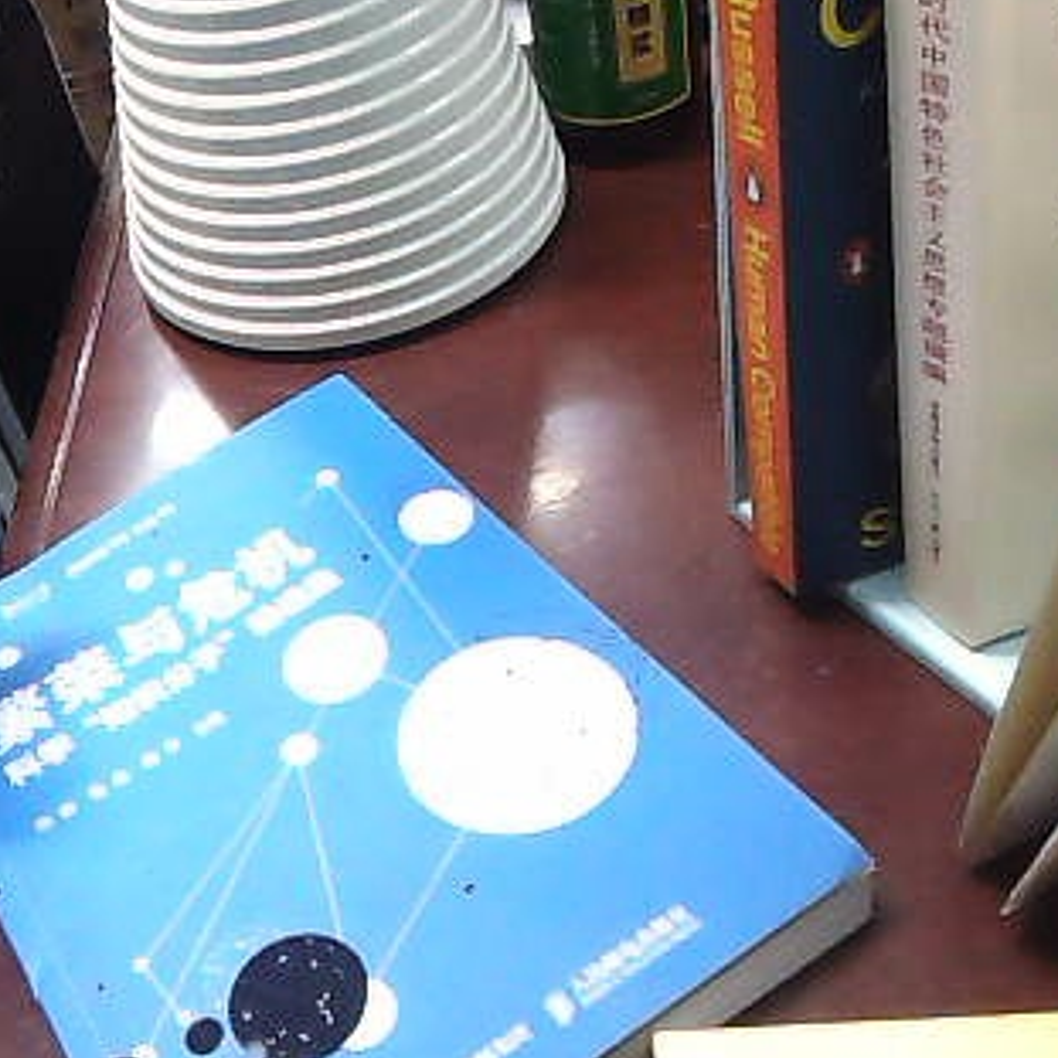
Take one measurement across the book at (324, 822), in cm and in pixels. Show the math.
Real size: about 17.3 cm
Edge pixels: (45, 1013), (613, 626)
Apparent size = sqrt((613 - 45)^2 + (1013 - 626)^2) = 687 px
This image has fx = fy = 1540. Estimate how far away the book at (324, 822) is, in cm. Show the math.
Distance from the camera = focal length * real size / apparent size = 1540 * 17.3 / 687 = 38.8 cm
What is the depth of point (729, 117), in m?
0.33
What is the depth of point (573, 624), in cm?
41.3
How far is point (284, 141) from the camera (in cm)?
49.2
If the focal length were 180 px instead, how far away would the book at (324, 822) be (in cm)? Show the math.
Distance from the camera = focal length * real size / apparent size = 180 * 17.3 / 687 = 4.5 cm
